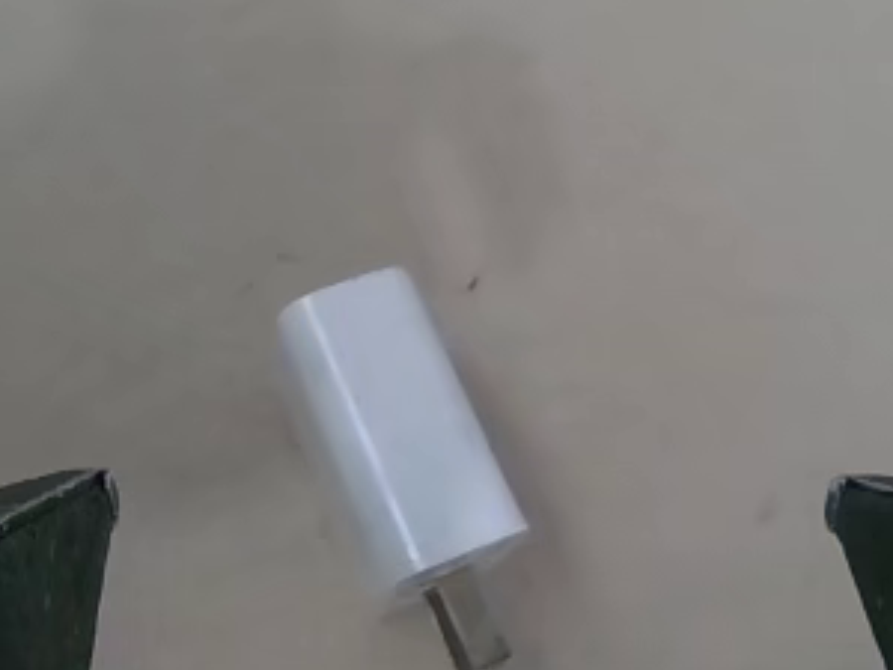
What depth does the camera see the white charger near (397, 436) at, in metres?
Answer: It's roughly 0.167 m from the lens.
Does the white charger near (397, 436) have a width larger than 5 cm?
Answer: no
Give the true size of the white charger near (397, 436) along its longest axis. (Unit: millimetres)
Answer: It's 63 mm long.
